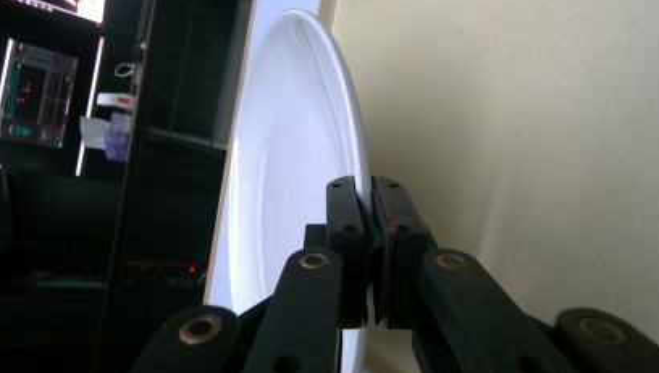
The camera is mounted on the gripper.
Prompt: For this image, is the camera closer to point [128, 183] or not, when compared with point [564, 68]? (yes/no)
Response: no

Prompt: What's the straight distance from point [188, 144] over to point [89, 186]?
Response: 0.425 meters

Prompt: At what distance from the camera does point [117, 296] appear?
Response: 1.099 meters

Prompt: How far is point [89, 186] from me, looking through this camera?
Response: 1.387 meters

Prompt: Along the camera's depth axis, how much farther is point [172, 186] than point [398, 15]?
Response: 1.332 meters

